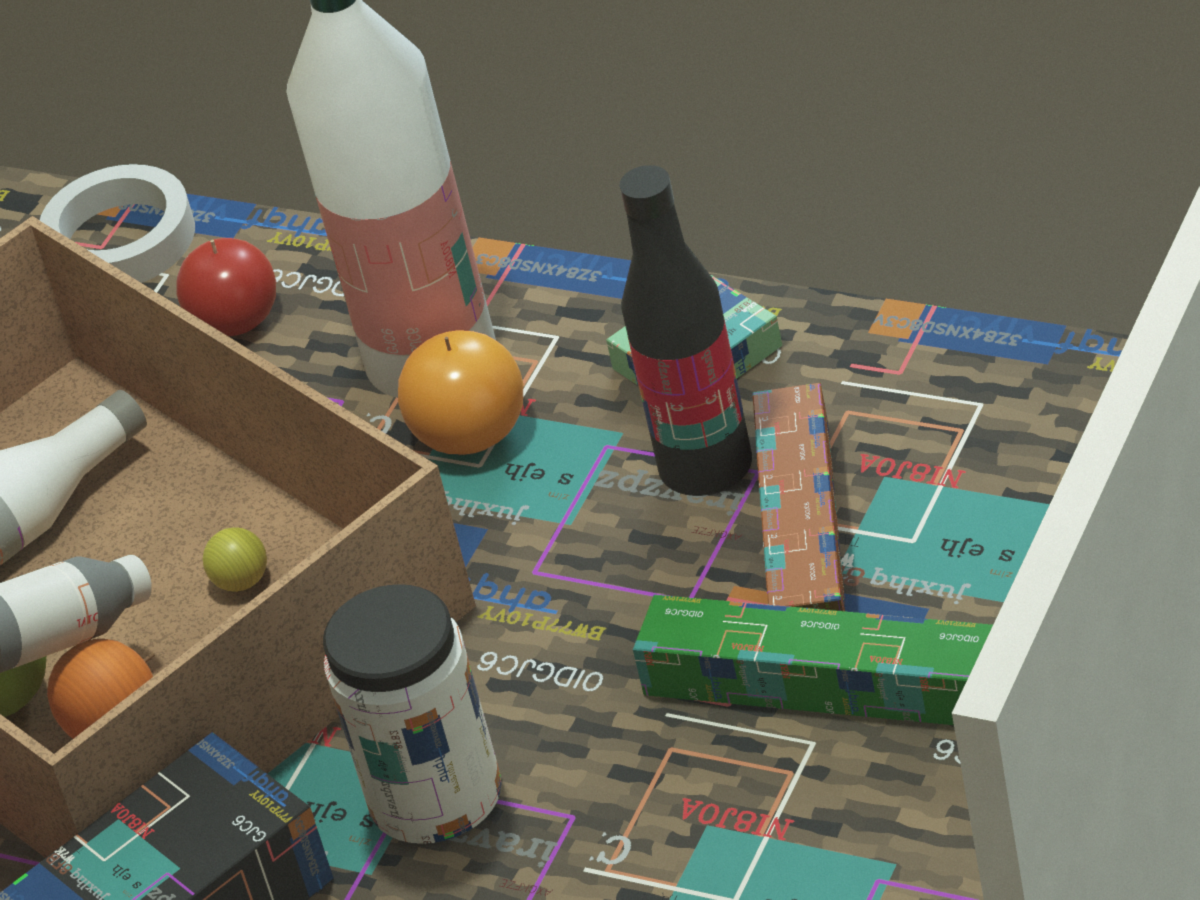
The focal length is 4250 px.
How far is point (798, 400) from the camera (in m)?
2.641
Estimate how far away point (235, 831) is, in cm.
241.7
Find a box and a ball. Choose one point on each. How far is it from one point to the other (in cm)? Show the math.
Box: pixel (798, 499), depth ≈ 257.7 cm
Ball: pixel (234, 559), depth ≈ 262.4 cm
Gap in the image plane ≈ 34.8 cm
Depth gap = 262.4 − 257.7 = 4.7 cm
Straight-line distance = √(gap in the image plane² + depth gap²) = √(34.8² + 4.7²) = 35.1 cm
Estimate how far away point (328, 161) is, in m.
2.629
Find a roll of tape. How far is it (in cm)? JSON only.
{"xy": [127, 192], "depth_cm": 295.2}
